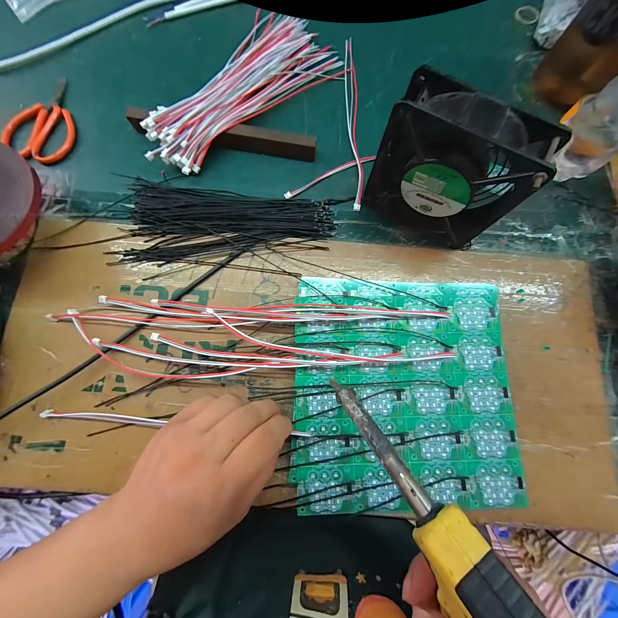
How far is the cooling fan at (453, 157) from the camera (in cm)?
23.6
